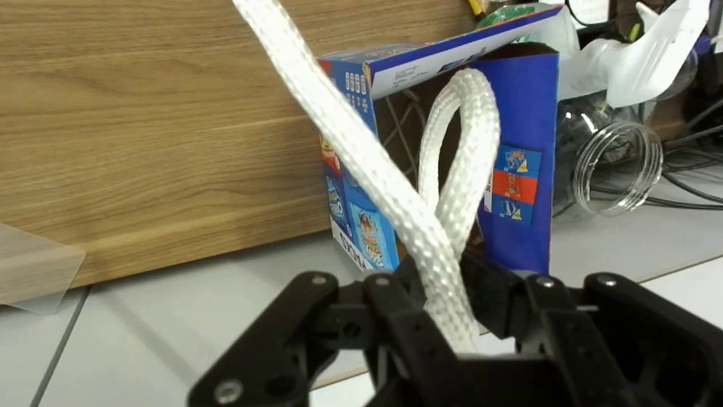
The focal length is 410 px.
Operator: Could you estimate how far the surface at (279,191) is from the camera?
Robot: approx. 53.6 cm
Operator: If you measured from the camera, would the surface at (58,388) or the surface at (195,297) be closer?
Robot: the surface at (58,388)
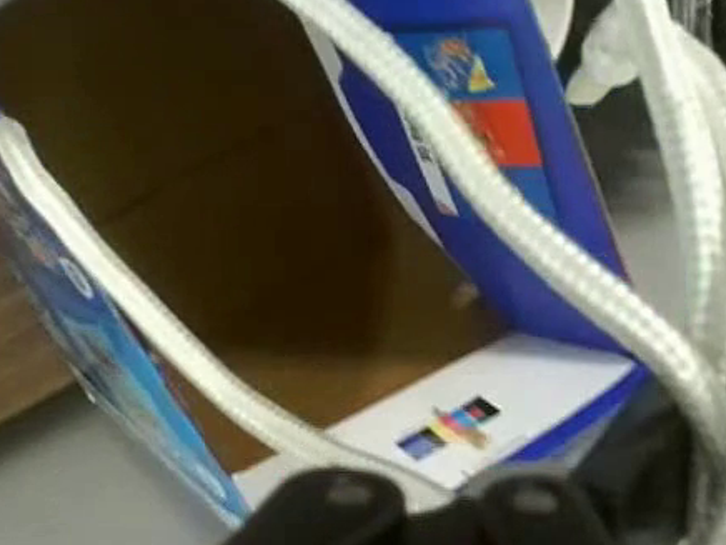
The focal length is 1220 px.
Operator: Could you estimate how far the surface at (252,80) is from the camera?
Robot: approx. 58.7 cm
Operator: If you measured from the camera, would the surface at (440,200) or the surface at (39,10) be closer?
Robot: the surface at (440,200)
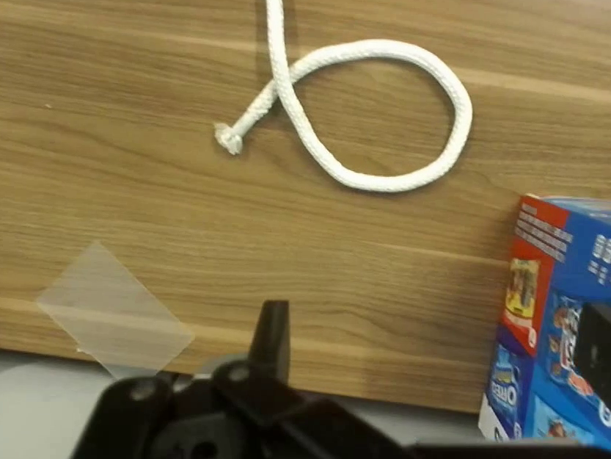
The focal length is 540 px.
Operator: Could you estimate how far the surface at (313,129) is from the camera?
Robot: approx. 48.9 cm
